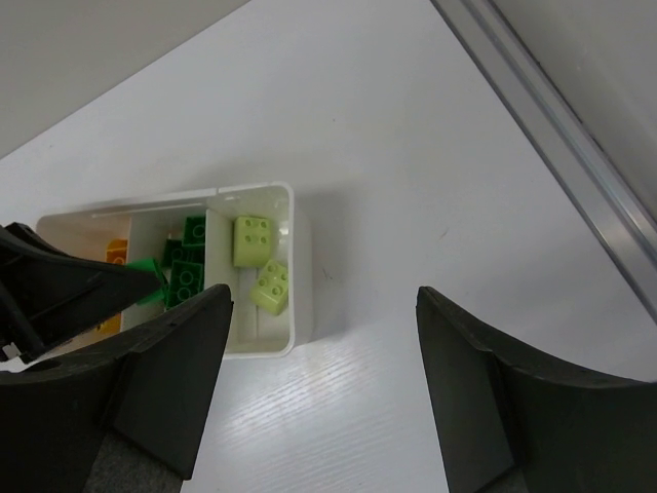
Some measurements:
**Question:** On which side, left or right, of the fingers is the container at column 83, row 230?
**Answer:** Should be left.

